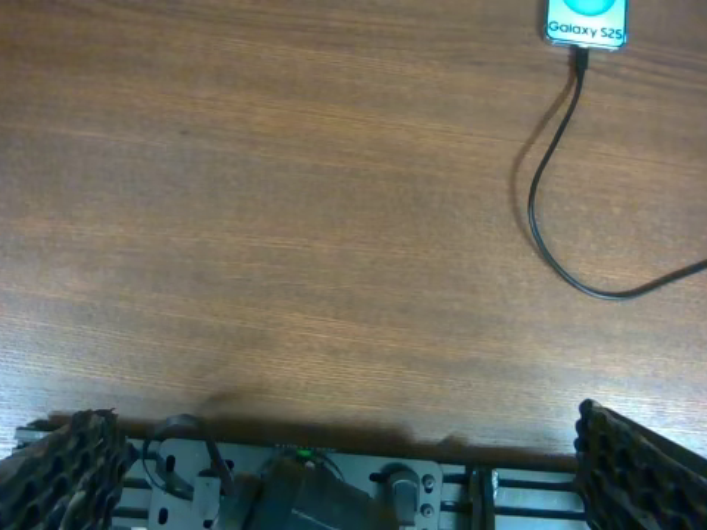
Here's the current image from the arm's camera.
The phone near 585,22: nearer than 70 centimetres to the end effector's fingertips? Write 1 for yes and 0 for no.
1
